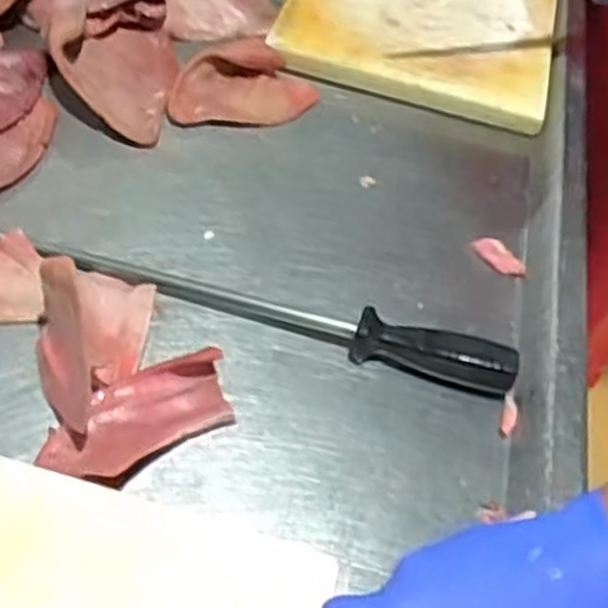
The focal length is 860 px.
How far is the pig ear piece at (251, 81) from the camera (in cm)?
88.3
